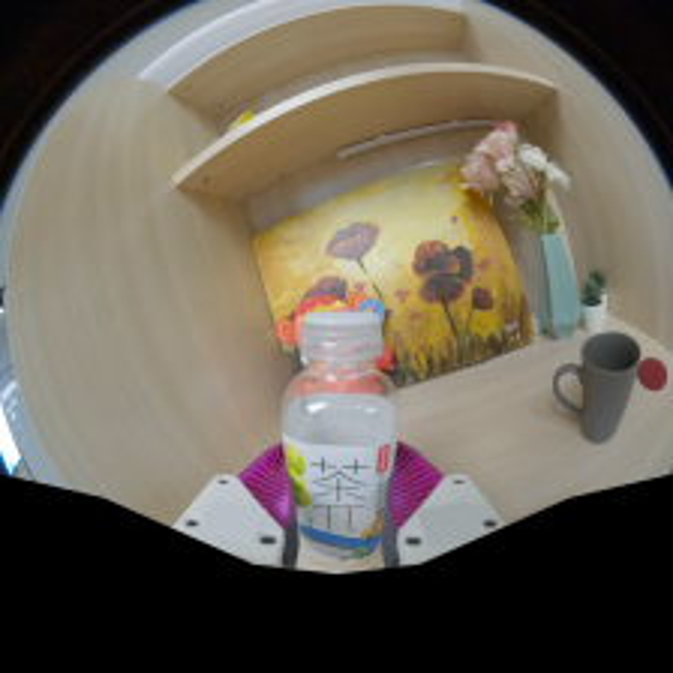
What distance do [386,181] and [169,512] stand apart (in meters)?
0.626

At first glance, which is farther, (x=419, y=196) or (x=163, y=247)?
(x=419, y=196)

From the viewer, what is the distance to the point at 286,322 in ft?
1.457

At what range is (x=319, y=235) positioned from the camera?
1.634ft

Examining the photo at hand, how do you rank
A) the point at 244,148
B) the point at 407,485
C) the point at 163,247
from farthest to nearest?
the point at 244,148 → the point at 163,247 → the point at 407,485

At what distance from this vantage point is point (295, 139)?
355mm

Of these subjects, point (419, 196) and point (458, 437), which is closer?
point (458, 437)

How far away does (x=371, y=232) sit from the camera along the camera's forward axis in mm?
471

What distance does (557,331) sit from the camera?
36.2 centimetres

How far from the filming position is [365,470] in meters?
0.099

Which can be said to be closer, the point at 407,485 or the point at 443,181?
the point at 407,485

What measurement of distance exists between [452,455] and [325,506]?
0.242 meters

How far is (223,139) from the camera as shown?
11.29 inches

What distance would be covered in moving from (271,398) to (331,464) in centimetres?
38.2

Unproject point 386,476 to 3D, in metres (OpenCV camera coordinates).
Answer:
(0.022, 0.063, 0.105)

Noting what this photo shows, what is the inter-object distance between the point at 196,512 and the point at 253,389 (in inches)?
14.21

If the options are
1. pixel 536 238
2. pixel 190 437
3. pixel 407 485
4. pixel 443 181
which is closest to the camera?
pixel 407 485

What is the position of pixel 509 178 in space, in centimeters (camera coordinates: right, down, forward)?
(28.7, -26.2, 30.3)

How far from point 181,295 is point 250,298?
180mm

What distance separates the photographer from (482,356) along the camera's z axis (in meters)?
0.438

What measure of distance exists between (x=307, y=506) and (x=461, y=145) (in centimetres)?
66.0

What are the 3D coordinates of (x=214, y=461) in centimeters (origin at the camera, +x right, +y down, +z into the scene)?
(-15.7, 16.1, 28.3)

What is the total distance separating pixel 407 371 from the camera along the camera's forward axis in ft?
1.564
